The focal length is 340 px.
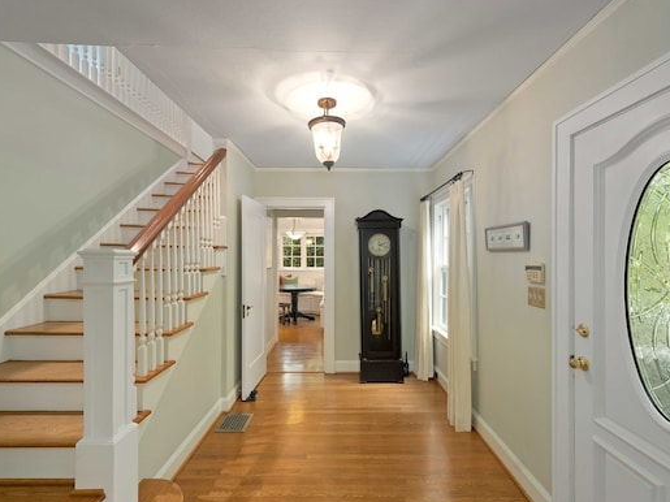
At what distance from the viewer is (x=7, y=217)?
2123 mm

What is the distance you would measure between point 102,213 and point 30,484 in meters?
1.98

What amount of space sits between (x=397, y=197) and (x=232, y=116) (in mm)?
2214

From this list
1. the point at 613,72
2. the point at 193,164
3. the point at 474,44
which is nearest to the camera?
the point at 613,72

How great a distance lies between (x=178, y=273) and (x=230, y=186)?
115cm

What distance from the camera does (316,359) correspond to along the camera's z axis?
15.4 feet

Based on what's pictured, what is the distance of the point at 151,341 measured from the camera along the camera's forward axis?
1958 millimetres

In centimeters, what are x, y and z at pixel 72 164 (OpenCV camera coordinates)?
(-194, -64, 260)

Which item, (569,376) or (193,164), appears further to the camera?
(193,164)

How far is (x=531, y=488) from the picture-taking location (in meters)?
1.92

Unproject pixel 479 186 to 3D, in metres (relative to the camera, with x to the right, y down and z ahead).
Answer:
(1.17, -0.52, 2.69)

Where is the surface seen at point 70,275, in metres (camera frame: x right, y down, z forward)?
(-2.00, 0.18, 2.66)

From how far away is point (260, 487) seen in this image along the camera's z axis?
2.12m

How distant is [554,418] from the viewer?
1.67 m

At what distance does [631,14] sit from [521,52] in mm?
496

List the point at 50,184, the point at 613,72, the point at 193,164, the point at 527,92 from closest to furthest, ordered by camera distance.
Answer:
the point at 613,72 → the point at 527,92 → the point at 50,184 → the point at 193,164

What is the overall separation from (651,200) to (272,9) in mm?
1654

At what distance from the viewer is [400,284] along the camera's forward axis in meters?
3.93

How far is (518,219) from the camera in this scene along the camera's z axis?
211 cm

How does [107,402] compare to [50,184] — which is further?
[50,184]

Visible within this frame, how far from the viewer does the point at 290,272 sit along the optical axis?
862 cm

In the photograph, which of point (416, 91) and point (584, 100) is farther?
point (416, 91)

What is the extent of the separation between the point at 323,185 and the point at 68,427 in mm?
3155
